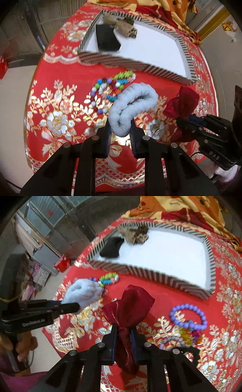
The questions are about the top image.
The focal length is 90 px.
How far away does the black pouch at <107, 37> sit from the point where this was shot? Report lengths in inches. Estimated at 7.0 in.
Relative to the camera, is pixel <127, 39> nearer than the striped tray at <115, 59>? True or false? false
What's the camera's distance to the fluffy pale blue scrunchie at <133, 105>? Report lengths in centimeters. About 10.5 cm.
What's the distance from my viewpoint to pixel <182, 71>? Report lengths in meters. Roughly 0.254 m.
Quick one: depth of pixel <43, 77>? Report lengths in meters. Close to 0.154 m.
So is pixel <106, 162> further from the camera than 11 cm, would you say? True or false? true
